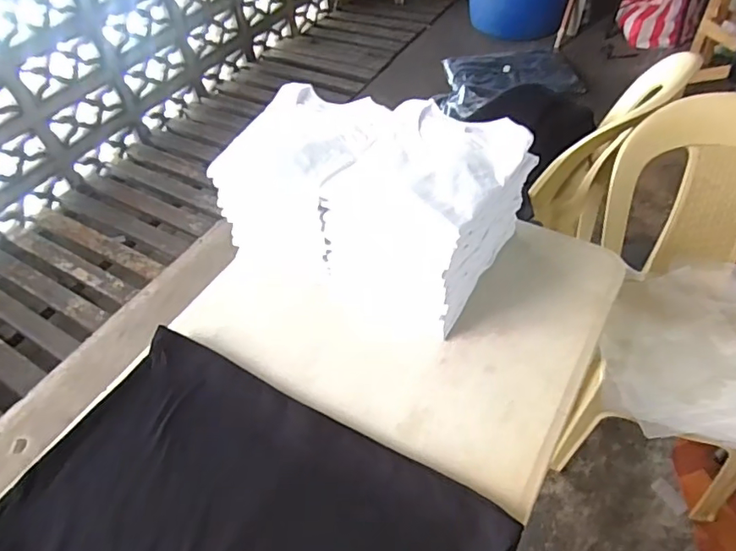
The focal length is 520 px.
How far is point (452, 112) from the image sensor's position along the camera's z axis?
2.504 meters

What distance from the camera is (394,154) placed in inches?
30.01

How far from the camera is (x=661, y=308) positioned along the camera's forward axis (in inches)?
46.88

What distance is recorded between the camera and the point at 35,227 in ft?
8.049

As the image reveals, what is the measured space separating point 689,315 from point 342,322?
854mm

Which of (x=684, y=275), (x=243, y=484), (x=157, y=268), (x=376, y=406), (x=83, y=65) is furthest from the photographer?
(x=83, y=65)

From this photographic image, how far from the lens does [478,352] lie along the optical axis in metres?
0.780

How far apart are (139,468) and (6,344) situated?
1.749 metres

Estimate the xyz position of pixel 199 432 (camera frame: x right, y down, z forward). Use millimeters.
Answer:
(-234, 218, 727)

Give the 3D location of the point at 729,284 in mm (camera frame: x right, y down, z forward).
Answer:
(810, 20, 1173)

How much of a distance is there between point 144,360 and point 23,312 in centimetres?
177.4

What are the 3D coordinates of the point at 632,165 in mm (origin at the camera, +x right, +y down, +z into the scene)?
(590, -246, 1168)

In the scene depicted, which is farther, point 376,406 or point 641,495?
point 641,495

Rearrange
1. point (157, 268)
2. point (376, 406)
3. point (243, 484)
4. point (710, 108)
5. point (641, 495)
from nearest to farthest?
point (243, 484) < point (376, 406) < point (710, 108) < point (641, 495) < point (157, 268)

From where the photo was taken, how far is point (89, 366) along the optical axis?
1833mm

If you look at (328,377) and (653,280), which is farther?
(653,280)

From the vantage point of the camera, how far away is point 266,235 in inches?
34.71

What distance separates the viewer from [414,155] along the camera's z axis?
0.752 metres

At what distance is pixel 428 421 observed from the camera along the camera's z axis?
2.358 feet

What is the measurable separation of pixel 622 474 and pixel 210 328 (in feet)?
3.926

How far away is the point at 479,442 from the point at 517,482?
68 millimetres

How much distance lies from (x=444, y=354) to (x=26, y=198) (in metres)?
2.448
